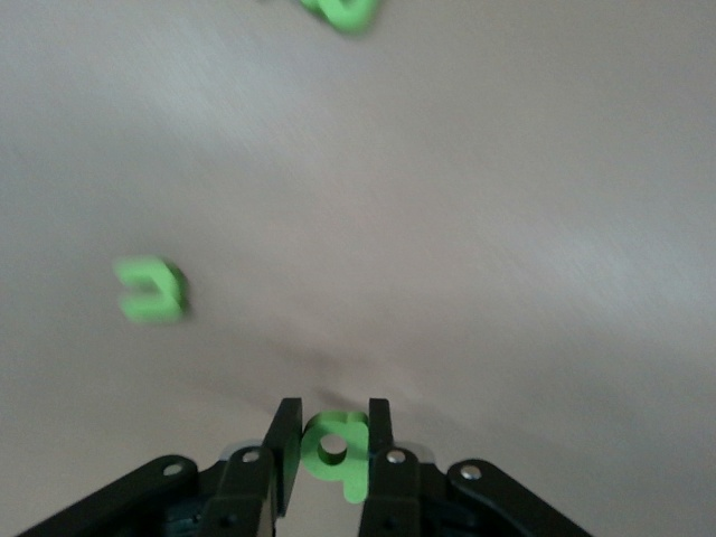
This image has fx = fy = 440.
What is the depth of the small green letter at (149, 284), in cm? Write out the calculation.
True size ≈ 2.8 cm
Endpoints: (149, 256), (151, 321)
Size in pixels = √((151 - 149)² + (321 - 256)²) = 65 px
Distance from the camera = focal length · true size / size in pixels = 440 · 2.8 / 65 = 19.0 cm
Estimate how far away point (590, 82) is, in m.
0.17
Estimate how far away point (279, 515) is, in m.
0.13
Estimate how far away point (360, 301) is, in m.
0.18
